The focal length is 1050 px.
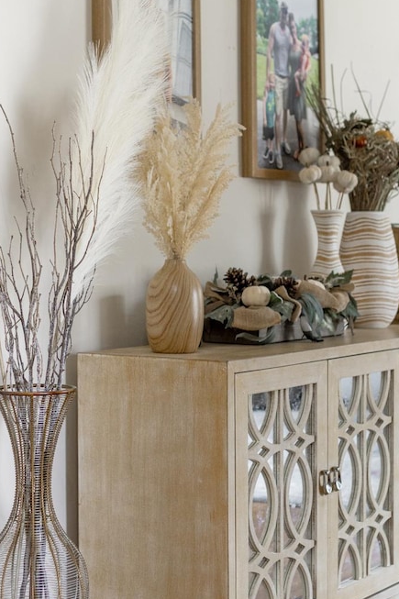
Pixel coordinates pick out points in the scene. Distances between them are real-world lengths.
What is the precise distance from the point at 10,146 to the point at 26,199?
13cm

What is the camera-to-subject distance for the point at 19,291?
2486 millimetres

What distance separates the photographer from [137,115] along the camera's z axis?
2.33 meters

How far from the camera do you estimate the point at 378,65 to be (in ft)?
12.5

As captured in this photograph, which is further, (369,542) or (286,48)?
(286,48)

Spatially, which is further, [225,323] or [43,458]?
[225,323]

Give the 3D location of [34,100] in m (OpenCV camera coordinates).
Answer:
(-0.39, -0.47, 2.50)

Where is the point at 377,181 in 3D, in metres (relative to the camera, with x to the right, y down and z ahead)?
(0.57, -0.38, 3.35)

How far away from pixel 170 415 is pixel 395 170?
142 centimetres

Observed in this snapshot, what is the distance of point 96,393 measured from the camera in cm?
248

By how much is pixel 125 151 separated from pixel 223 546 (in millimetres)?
889

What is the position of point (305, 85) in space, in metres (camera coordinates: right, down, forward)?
(0.34, -0.69, 3.39)

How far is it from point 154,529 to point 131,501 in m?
0.09

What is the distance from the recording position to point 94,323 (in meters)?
2.66

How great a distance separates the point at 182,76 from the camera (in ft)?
9.50

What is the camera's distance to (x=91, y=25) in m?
2.66

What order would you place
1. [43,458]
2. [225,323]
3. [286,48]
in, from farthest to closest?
1. [286,48]
2. [225,323]
3. [43,458]

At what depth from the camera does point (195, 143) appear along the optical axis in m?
2.47

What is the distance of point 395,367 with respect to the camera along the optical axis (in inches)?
113

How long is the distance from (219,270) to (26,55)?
89 centimetres

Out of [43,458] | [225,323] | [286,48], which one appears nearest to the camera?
[43,458]

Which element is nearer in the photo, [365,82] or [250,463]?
[250,463]

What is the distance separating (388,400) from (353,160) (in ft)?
2.83
